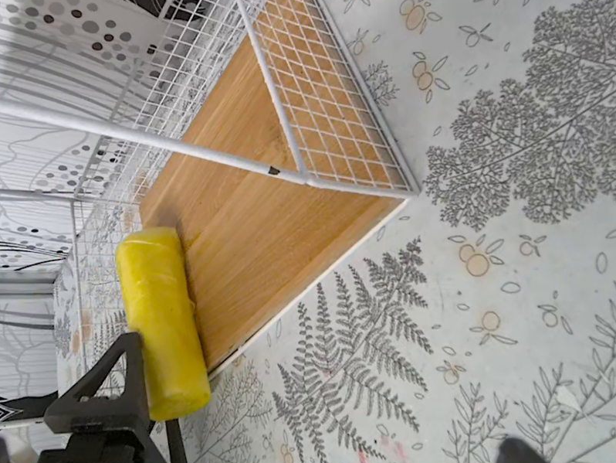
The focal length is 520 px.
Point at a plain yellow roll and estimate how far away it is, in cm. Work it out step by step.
Pixel: (147, 255)
Edges: (131, 329), (193, 316)
Size in pixels = sqrt((193 - 131)**2 + (329 - 316)**2) = 63 px
Actual size ~ 4.8 cm
Distance from the camera = focal length * actual size / size in pixels = 520 * 4.8 / 63 = 39.6 cm
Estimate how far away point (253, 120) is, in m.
0.39
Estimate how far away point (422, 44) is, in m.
0.28
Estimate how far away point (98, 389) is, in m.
0.36
